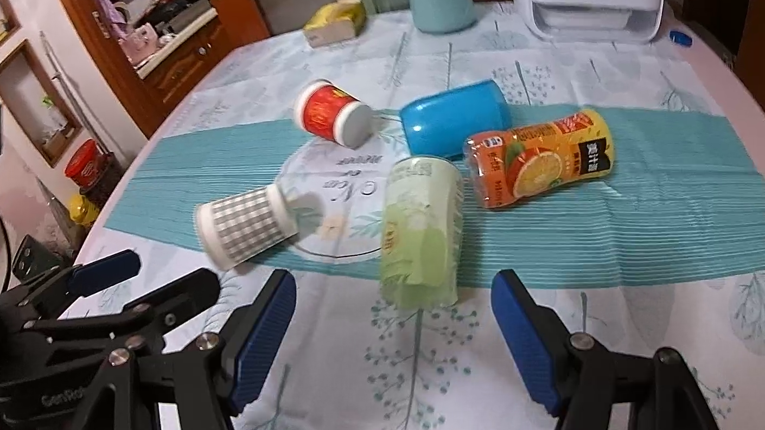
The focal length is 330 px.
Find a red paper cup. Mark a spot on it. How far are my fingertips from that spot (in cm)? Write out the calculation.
Where the fingertips would meet: pixel (396, 277), depth ≈ 12.9 cm
Red paper cup: pixel (332, 114), depth ≈ 35.1 cm
Ahead = object depth − fingertip depth = 35.1 − 12.9 = 22.2 cm
Right of the fingertips ≈ -6.7 cm
Down from the fingertips ≈ -11.5 cm
Distance = √(ahead² + right² + down²) = √(22.2² + (-6.7)² + (-11.5)²) = 25.9 cm
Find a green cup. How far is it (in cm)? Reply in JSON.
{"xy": [422, 232], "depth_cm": 22.0}
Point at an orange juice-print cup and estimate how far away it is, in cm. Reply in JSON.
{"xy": [542, 156], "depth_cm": 24.2}
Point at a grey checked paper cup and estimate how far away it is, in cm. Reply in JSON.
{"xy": [245, 227], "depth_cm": 27.3}
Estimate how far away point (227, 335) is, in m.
0.080
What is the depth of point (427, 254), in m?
0.212
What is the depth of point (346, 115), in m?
0.345
